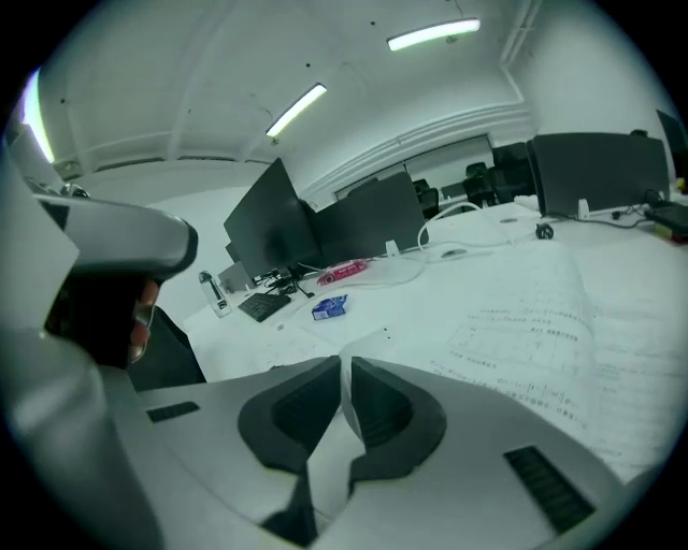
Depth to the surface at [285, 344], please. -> Approx. 28.9cm
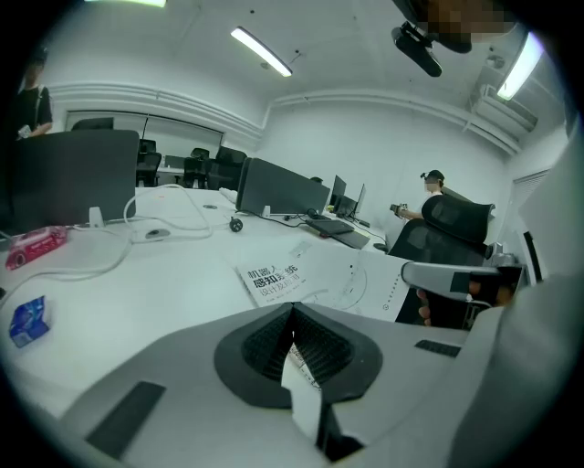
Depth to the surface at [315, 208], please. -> Approx. 106.2cm
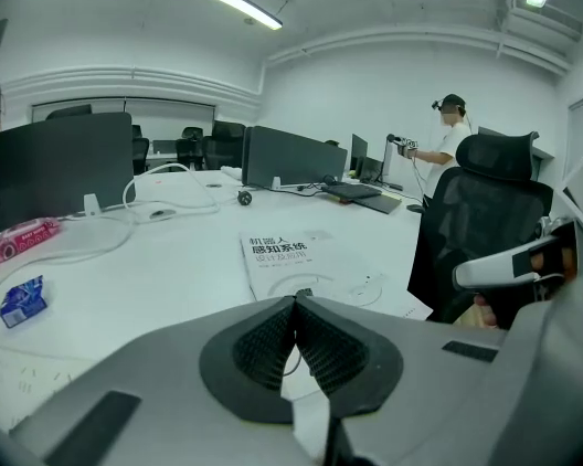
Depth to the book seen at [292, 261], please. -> Approx. 26.5cm
